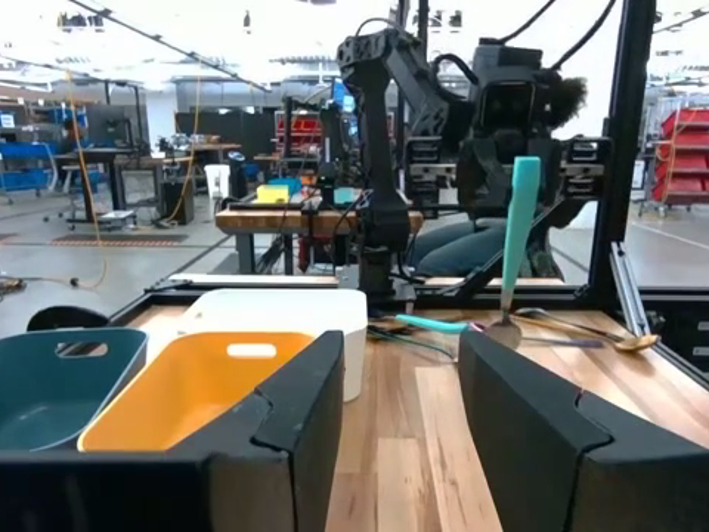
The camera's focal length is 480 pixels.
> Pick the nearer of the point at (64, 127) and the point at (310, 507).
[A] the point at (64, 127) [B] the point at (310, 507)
[B] the point at (310, 507)
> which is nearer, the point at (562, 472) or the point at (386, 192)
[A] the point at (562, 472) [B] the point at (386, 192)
[A] the point at (562, 472)
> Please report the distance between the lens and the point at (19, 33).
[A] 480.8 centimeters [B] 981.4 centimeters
[A] 480.8 centimeters
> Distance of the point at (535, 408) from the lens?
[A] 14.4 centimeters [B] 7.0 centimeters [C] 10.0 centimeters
[B] 7.0 centimeters
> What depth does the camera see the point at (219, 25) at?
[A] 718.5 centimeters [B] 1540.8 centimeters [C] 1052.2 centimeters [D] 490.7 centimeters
[D] 490.7 centimeters
